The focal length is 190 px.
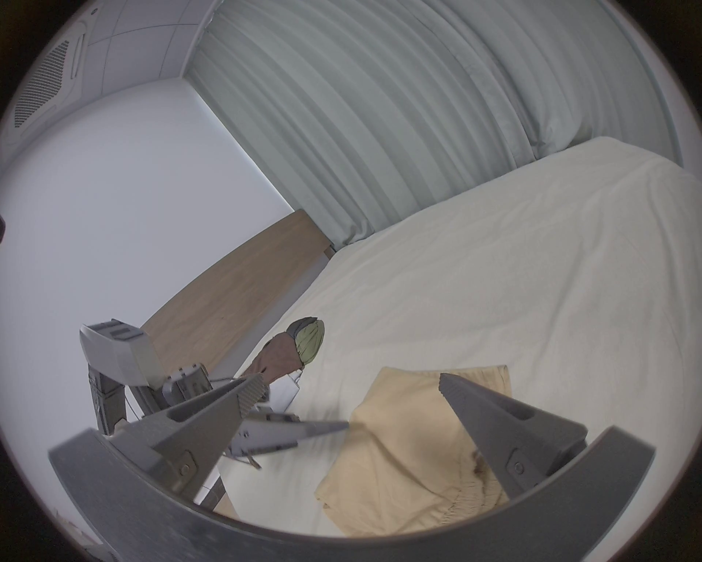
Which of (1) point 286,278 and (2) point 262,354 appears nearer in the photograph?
(2) point 262,354

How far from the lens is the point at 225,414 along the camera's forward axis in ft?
0.19

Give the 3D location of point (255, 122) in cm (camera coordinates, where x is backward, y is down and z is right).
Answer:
(-107.5, -119.6, -71.5)

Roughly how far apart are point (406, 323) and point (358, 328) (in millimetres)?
153

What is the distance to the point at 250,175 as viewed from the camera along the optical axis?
1.27 meters

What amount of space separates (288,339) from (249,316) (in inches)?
19.09

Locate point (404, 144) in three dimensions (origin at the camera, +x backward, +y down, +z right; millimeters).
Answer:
(-887, -754, 299)

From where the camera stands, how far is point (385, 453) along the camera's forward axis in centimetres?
19.5

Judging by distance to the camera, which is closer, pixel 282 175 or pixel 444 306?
pixel 444 306

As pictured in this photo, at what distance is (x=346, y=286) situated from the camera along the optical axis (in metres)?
0.82

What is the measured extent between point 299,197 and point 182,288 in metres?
1.01

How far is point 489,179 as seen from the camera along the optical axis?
817 mm

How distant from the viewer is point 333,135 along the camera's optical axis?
102.0 centimetres

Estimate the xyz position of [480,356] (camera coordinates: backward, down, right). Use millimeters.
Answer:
(-238, 112, 197)

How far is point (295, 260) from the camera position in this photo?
1287 mm

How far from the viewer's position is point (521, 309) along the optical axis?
242 millimetres

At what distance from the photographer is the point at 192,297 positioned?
793 mm

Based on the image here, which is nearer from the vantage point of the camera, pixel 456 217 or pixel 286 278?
pixel 456 217

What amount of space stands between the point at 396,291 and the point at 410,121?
93.7 cm

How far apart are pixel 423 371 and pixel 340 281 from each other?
66.7 centimetres

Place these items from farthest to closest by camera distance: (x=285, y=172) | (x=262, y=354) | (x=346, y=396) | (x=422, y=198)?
(x=285, y=172), (x=422, y=198), (x=262, y=354), (x=346, y=396)

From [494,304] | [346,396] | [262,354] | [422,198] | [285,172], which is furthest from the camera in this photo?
[285,172]

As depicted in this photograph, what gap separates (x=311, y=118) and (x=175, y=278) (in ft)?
4.13
